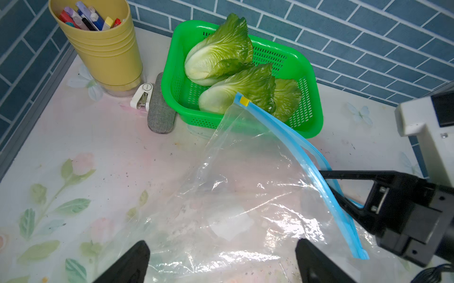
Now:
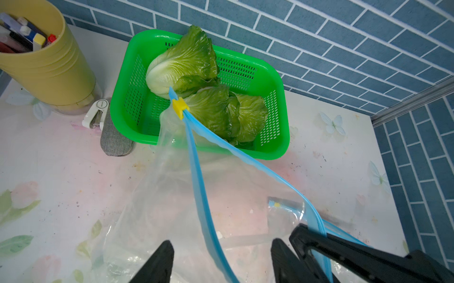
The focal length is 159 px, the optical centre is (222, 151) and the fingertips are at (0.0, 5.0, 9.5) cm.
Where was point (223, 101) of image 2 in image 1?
[266, 76]
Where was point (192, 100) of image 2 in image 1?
[232, 80]
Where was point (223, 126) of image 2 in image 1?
[264, 101]
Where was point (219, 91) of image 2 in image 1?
[262, 67]
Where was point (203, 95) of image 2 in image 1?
[244, 74]
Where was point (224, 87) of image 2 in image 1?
[266, 64]
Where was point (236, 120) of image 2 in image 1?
[272, 99]
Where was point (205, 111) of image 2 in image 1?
[247, 88]
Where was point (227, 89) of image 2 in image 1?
[270, 65]
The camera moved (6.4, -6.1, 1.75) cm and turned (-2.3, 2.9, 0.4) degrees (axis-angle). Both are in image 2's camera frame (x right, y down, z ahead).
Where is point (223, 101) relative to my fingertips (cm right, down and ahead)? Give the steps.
Same point in image 1: (266, 76)
Lens distortion: small
Corrected for the turn = (266, 76) rotated by (2.3, -2.9, -0.4) degrees = (258, 69)
Disparity in x = 258 - 223 = 35 px
Pixels from centre = 258 - 222 = 36 px
Depth = (focal length * move right - pixels from centre * move ahead) / disparity = (159 * 6.4 - 36 * 1.75) / 35 = (1017.6 - 63) / 35 = 954.6 / 35 = 27.3 cm
Right of the camera ~ 0.2 cm
Down from the camera ~ -8.1 cm
Offset = (right, down, depth) - fingertips = (0.2, -8.1, 27.3) - (0.0, 5.0, 9.5) = (0.2, -13.1, 17.8) cm
Between the fingers? no
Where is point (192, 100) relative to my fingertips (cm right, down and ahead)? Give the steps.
Same point in image 1: (232, 80)
Lens distortion: small
Corrected for the turn = (232, 80) rotated by (2.3, -2.9, -0.4) degrees = (224, 72)
Disparity in x = 224 - 192 = 32 px
Pixels from centre = 224 - 222 = 2 px
Depth = (focal length * move right - pixels from centre * move ahead) / disparity = (159 * 6.4 - 2 * 1.75) / 32 = (1017.6 - 3.5) / 32 = 1014.1 / 32 = 31.7 cm
Right of the camera ~ -5.9 cm
Down from the camera ~ -9.5 cm
Offset = (right, down, depth) - fingertips = (-5.9, -9.5, 31.7) - (0.0, 5.0, 9.5) = (-5.9, -14.5, 22.2) cm
Between the fingers? no
